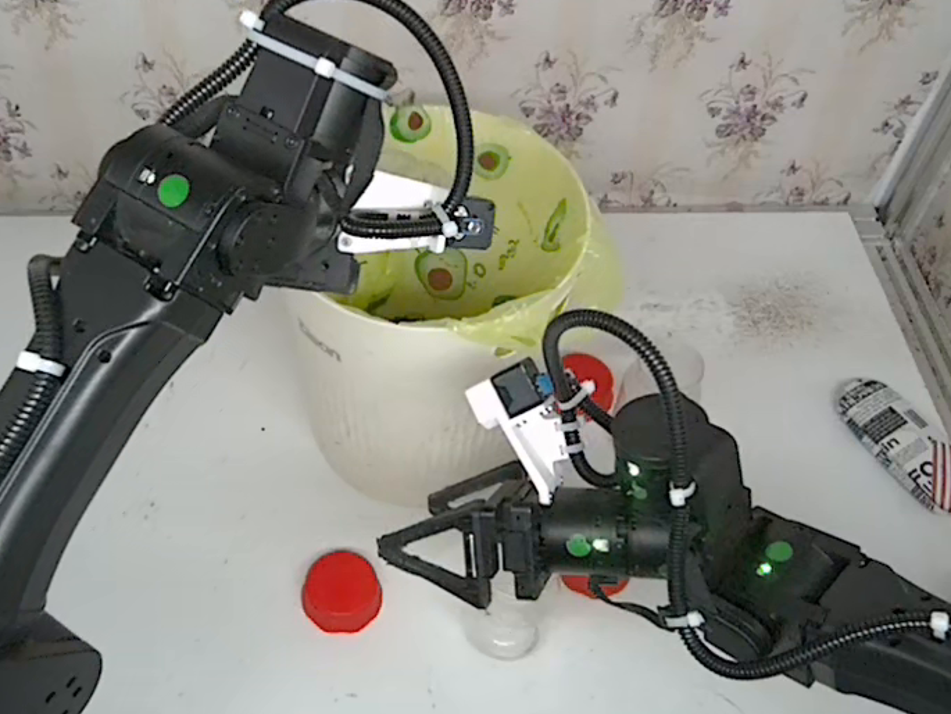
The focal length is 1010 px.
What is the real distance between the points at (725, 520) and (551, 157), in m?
0.379
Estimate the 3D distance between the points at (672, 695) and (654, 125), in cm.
64.1
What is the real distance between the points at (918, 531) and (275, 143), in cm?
80.2
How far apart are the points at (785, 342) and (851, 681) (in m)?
0.623
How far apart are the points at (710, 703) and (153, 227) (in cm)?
67.3
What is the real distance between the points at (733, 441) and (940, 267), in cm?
79.6
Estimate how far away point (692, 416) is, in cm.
59.9
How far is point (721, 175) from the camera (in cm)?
124.4
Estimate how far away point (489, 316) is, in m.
0.749
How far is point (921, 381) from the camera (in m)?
1.089
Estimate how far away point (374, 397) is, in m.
0.851
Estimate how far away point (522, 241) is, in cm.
92.1
